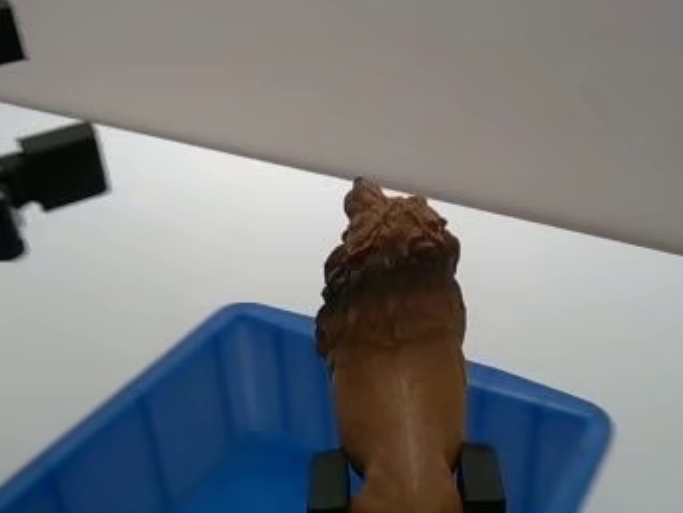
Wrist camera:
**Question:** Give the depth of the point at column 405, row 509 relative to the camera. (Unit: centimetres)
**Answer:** 15.1 centimetres

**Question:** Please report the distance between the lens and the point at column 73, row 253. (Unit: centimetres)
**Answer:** 56.1 centimetres

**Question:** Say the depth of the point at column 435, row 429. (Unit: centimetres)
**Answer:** 15.9 centimetres

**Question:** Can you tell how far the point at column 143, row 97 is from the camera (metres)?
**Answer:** 0.731 metres

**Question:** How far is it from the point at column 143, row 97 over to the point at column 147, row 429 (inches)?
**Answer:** 18.6 inches

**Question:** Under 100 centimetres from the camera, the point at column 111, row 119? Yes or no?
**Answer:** Yes

